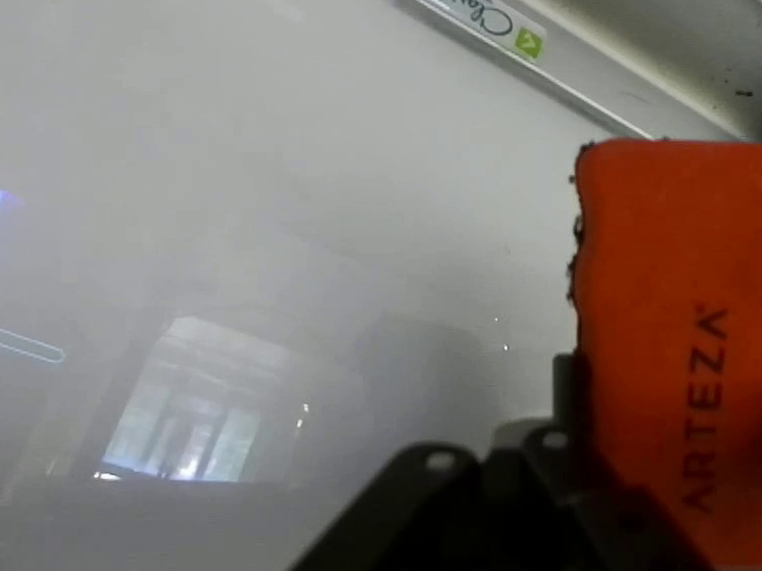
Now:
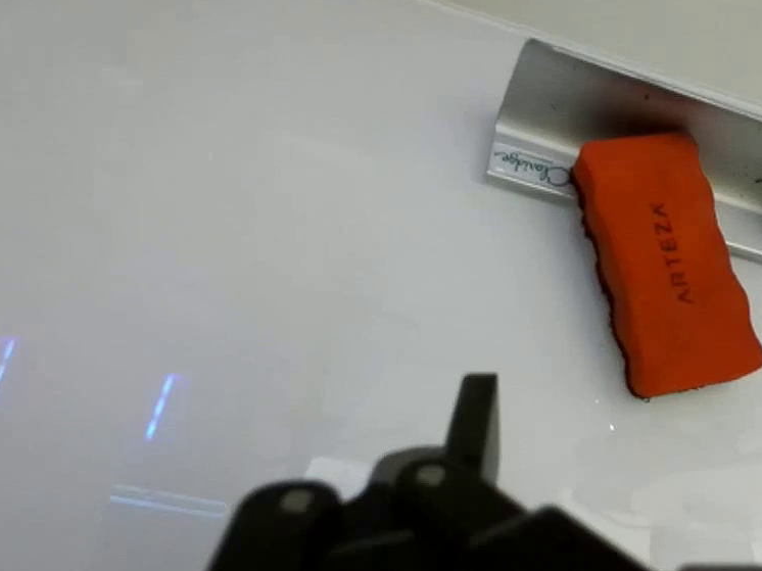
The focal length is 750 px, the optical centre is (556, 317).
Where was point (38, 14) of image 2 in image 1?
out of view
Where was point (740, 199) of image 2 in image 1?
[711, 110]
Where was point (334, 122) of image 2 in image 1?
out of view
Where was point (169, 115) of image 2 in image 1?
out of view
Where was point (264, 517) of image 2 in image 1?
on the gripper
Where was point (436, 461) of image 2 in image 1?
on the gripper
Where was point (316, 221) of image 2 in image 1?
out of view
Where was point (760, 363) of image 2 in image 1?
hidden
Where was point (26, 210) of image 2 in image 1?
out of view
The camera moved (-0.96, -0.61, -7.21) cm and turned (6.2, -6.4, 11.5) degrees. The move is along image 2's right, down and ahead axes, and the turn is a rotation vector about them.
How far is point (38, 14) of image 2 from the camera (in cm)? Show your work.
Same point in image 1: out of view, so can't triangulate
Depth by eye ≈ 30.2 cm
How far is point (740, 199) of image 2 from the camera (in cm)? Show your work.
Same point in image 1: (711, 110)
Lens distortion: small
With the camera's turn undone = (711, 110) rotated by (-6.2, 6.4, -11.5) degrees = (758, 156)
Parallax in y = 156 - 199 = -43 px
Pixels from centre = 156 - 317 = -161 px
Depth = (focal length * move down - pixels from centre * move ahead) / parallax = (750 * (-0.61) - (-161) * (-7.21)) / (-43) = (-457.5 - 1160.81) / (-43) = -1618.31 / (-43) = 37.6 cm
